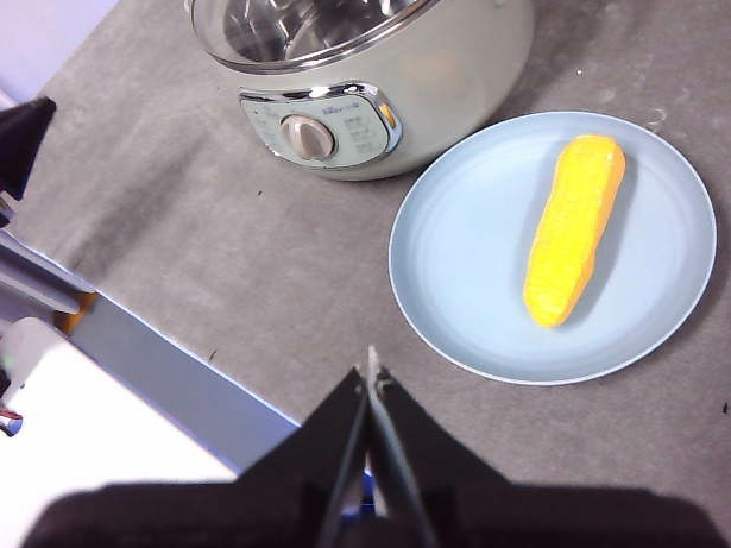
> Farther one, the spot at [263, 240] or the spot at [364, 312]?
The spot at [263, 240]
> If I'm looking through this camera, how far away is the spot at [575, 44] in meters?
0.437 meters
> Which is farther from the spot the photo was taken from, the plate at [455, 276] or the spot at [684, 417]?
The plate at [455, 276]
> What's the z-distance of the spot at [190, 253] from the camera in meters?
0.492 meters
